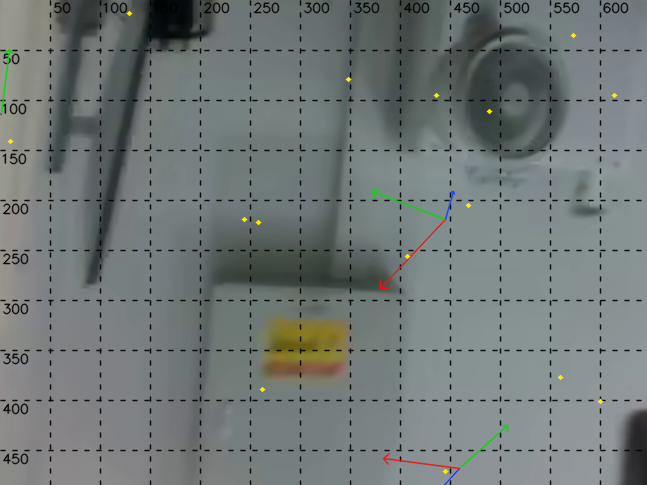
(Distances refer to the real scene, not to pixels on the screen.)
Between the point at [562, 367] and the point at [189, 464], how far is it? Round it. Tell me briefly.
Looks like 4ft.
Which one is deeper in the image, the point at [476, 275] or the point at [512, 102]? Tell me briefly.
The point at [476, 275].
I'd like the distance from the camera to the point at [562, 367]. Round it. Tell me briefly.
It's about 11ft away.
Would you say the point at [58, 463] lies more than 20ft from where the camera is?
No
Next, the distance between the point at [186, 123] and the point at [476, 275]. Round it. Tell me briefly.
Around 3ft, point to point.
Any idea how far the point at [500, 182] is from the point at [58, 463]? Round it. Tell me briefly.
Just about 5ft.
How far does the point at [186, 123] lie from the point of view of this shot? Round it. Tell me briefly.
Its depth is about 10ft.
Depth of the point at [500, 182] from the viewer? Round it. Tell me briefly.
Around 10ft.
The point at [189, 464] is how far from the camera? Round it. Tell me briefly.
Maybe 11ft.
